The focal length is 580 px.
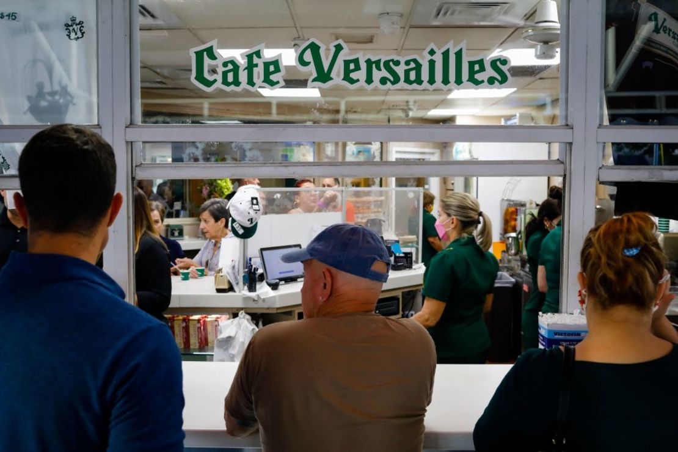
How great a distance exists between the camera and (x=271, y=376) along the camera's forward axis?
1.36 m

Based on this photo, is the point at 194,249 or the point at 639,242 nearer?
the point at 639,242

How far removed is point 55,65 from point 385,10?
1207 millimetres

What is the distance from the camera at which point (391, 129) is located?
2.07m

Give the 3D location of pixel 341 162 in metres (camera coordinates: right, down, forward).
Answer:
(0.01, -0.22, 2.06)

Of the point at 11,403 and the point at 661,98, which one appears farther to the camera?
the point at 661,98

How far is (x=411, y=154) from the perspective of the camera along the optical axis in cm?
637

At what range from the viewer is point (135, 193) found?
92.3 inches

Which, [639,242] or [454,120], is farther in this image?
[454,120]

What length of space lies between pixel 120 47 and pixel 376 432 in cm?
155

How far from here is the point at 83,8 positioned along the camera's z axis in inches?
81.9

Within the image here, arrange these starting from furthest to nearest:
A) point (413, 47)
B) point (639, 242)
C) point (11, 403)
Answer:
point (413, 47) > point (639, 242) > point (11, 403)

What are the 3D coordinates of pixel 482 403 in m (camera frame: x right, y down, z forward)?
(0.43, 0.53, 1.75)

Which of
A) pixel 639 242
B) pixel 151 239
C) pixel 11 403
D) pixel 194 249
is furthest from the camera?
pixel 194 249

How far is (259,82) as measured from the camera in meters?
2.05

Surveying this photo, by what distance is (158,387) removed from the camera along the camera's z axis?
919 mm

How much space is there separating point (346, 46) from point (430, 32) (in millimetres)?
301

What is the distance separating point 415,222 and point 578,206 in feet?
12.8

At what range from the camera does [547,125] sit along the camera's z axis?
2098mm

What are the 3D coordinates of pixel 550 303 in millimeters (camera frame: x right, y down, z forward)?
(1268, 463, 3506)

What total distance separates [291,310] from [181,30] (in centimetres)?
267

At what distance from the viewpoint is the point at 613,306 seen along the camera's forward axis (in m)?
1.24

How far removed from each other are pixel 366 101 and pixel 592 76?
804 mm
